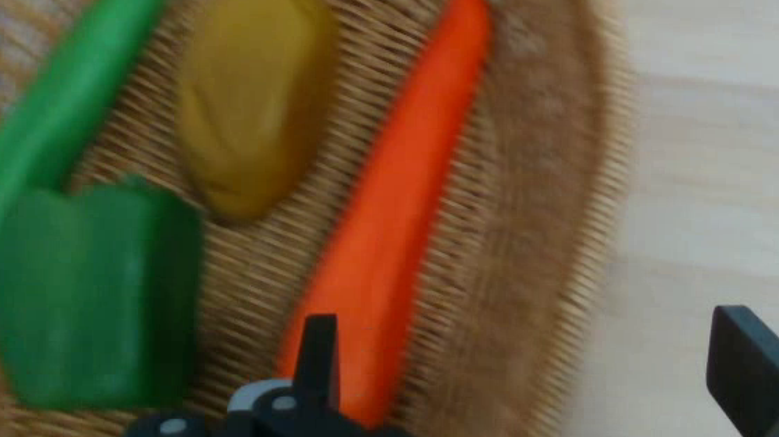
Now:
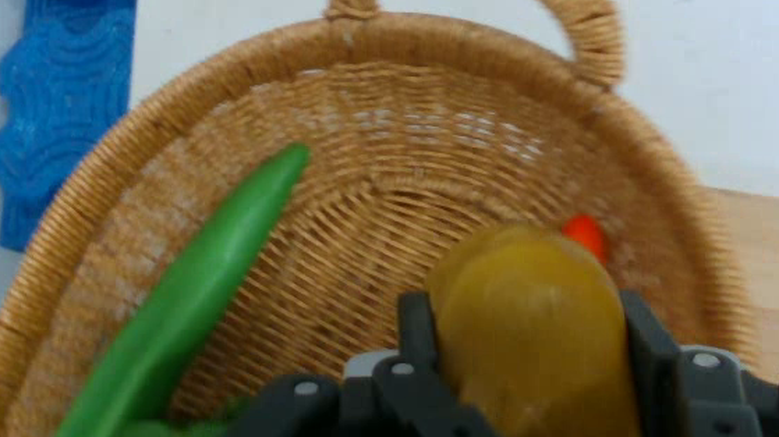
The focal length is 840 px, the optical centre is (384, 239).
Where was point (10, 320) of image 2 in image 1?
out of view
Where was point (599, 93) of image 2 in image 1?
out of view
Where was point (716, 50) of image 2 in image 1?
out of view
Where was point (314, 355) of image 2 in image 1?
hidden
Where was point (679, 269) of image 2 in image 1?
[555, 9]
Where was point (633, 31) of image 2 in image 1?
out of view
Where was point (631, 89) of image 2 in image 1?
out of view
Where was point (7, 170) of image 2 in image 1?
out of view
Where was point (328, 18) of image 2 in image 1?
out of view
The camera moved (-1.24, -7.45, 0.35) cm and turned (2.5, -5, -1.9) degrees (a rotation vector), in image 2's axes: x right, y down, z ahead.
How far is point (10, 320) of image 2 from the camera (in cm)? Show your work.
Same point in image 1: out of view, so can't triangulate
Depth ≈ 32.3 cm
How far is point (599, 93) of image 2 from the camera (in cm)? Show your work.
Same point in image 1: out of view, so can't triangulate
Depth ≈ 28.3 cm
